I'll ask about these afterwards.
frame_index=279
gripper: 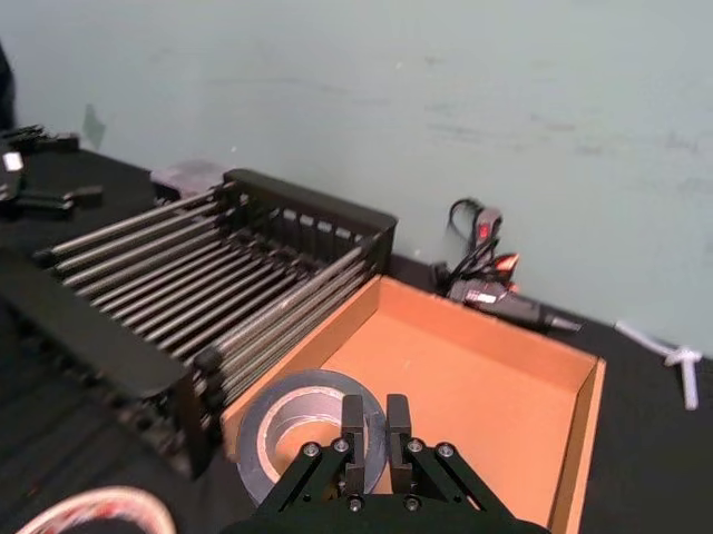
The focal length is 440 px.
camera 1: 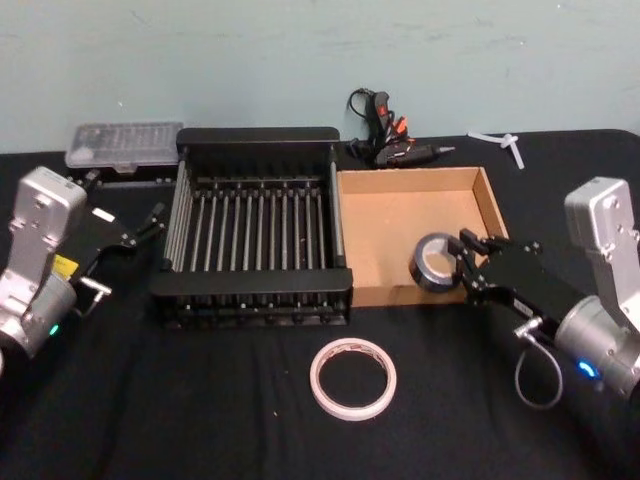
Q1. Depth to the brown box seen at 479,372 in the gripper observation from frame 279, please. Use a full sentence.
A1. The brown box seen at 479,372 in the gripper observation from frame 279 appears at a camera distance of 37 cm.

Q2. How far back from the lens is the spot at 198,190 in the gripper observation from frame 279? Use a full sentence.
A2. The camera is separated from the spot at 198,190 in the gripper observation from frame 279 by 55 cm.

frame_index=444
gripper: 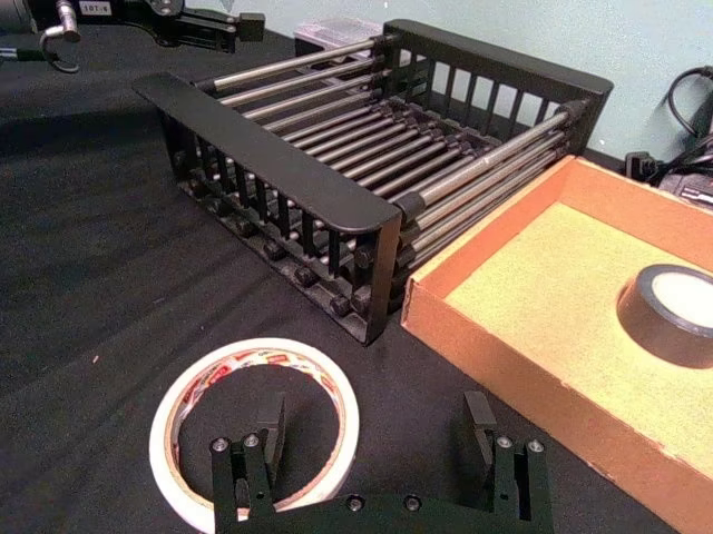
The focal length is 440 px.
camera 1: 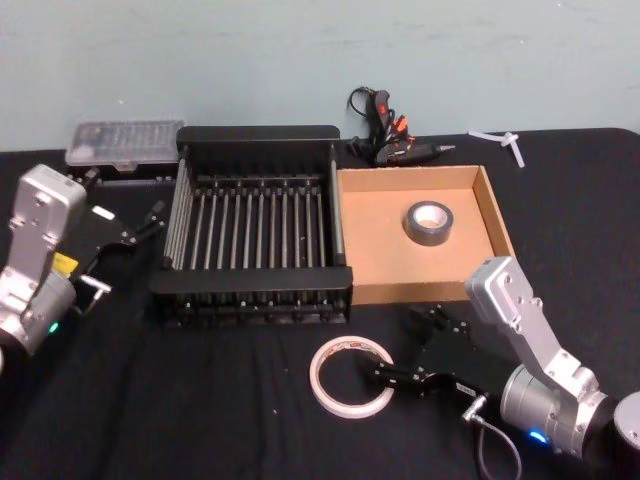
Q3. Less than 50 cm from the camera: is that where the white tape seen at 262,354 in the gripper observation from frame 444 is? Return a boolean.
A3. True

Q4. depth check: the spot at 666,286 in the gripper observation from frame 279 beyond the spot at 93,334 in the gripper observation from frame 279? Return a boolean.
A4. True

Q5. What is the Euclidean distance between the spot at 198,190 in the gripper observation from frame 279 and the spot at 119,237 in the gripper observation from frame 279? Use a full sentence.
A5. Taking depth into account, the spot at 198,190 in the gripper observation from frame 279 and the spot at 119,237 in the gripper observation from frame 279 are 17 cm apart.

